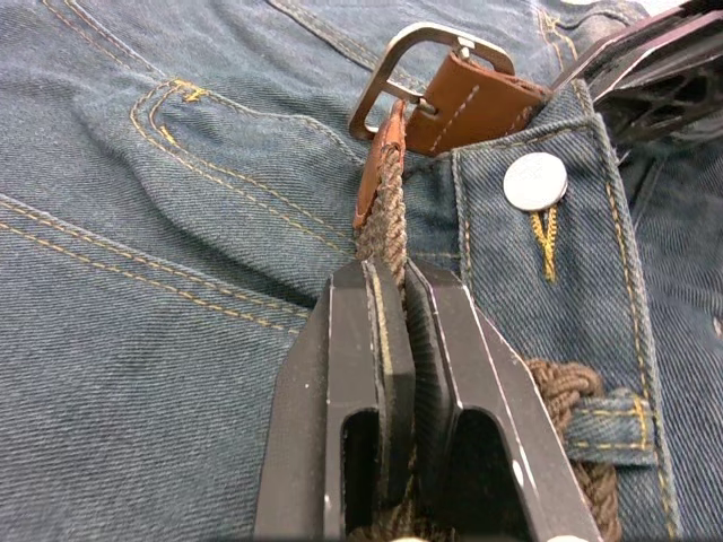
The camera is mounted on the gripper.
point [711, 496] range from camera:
0.09 m
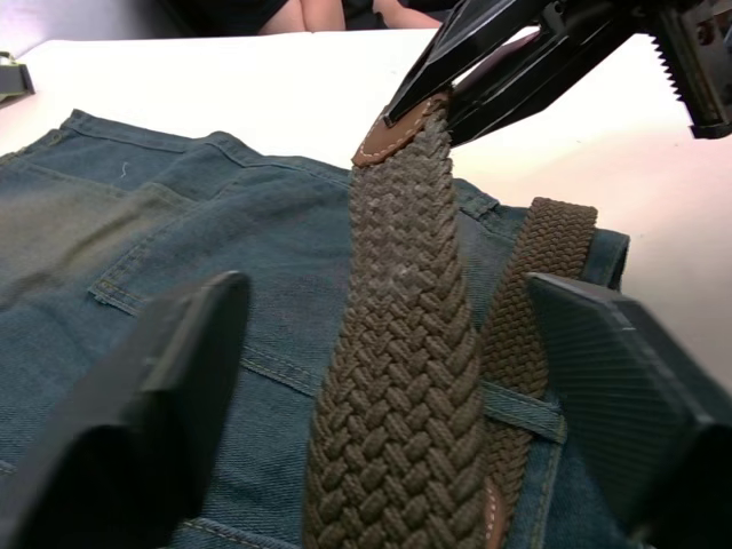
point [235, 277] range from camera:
0.09 m
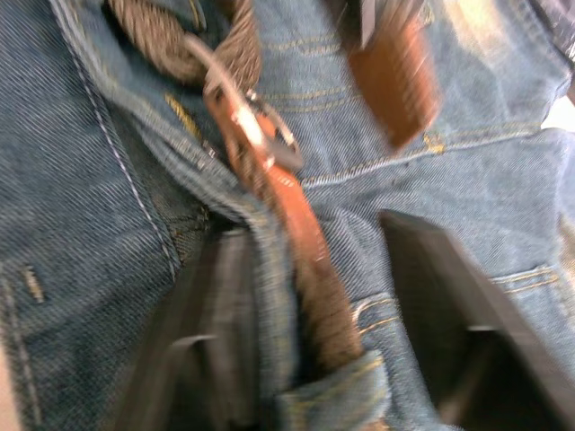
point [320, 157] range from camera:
0.15 m
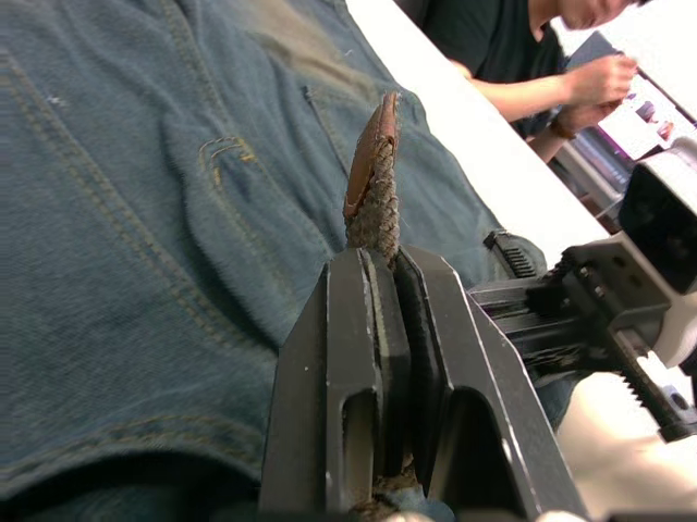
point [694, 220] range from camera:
0.14 m
